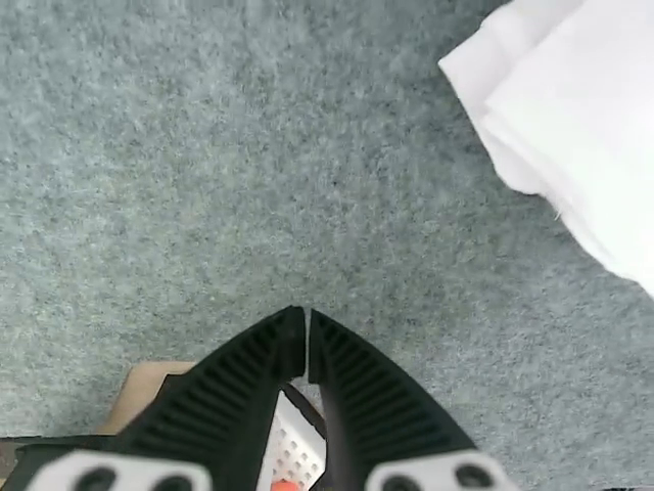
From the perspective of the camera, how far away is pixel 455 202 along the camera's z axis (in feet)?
0.657

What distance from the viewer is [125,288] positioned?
0.231 meters

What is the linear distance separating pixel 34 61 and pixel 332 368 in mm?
172

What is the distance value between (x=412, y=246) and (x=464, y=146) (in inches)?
1.95

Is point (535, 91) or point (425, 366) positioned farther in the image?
point (425, 366)

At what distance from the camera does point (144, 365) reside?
0.255 metres

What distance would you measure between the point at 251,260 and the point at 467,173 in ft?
0.346

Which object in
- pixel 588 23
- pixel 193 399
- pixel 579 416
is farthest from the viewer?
pixel 579 416

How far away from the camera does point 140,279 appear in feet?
0.746

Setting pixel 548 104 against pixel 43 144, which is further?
pixel 43 144

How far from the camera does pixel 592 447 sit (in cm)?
26.6

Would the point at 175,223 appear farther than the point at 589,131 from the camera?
Yes

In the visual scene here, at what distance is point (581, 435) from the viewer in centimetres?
26.2

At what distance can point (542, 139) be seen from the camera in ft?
0.528

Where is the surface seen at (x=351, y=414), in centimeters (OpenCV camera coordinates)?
(0.3, 3.4, 9.3)

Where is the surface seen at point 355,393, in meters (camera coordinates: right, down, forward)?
(0.004, 0.032, 0.100)

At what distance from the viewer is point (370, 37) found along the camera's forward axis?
0.171m

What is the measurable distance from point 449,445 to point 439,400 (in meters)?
0.176

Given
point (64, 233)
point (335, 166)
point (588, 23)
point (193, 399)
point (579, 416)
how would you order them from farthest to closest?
1. point (579, 416)
2. point (64, 233)
3. point (335, 166)
4. point (588, 23)
5. point (193, 399)

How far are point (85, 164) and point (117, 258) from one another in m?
0.047

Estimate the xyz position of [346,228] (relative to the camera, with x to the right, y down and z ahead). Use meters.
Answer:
(0.005, -0.008, 0.209)

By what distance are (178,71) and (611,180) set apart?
0.550ft

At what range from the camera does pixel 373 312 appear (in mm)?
230
